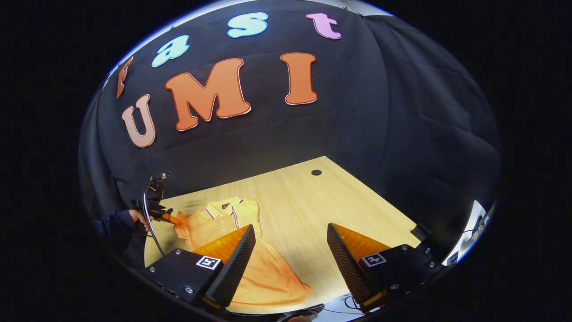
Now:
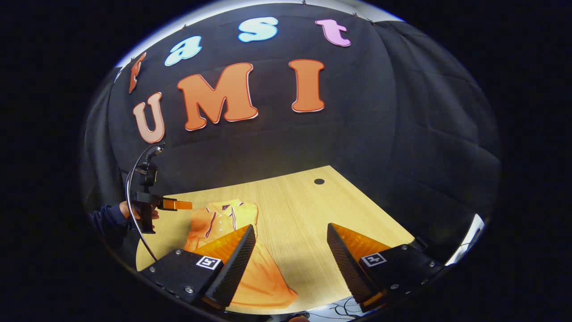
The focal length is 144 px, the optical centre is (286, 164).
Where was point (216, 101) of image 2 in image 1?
[207, 98]
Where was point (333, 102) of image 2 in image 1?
[326, 93]
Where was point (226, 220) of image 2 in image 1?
[228, 219]
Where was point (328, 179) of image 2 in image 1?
[325, 169]
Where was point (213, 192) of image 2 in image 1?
[210, 191]
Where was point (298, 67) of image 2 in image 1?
[289, 60]
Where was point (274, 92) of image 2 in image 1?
[266, 86]
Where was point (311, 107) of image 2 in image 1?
[304, 99]
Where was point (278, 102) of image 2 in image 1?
[270, 95]
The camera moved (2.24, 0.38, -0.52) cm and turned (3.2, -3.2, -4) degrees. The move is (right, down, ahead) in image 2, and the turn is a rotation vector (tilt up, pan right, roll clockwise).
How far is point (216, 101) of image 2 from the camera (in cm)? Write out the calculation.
Same point in image 1: (207, 98)
Lens distortion: too large to triangulate
Depth ≈ 54.6 cm
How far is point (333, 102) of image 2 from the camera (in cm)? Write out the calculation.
Same point in image 1: (326, 93)
Lens distortion: too large to triangulate
Depth ≈ 66.3 cm
